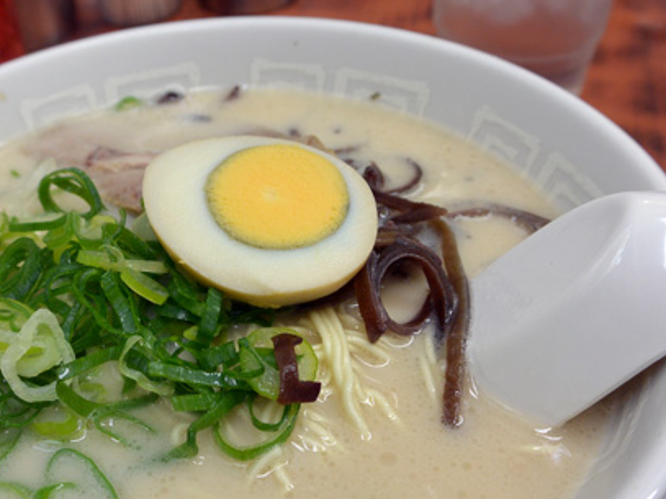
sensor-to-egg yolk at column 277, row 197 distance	223 mm.
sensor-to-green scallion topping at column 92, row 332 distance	213 mm.
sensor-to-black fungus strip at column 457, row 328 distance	224 mm.
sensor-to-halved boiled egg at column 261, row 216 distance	220 mm.
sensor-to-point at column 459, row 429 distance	212 mm.
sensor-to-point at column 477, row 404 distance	216 mm.
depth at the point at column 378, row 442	211 mm.
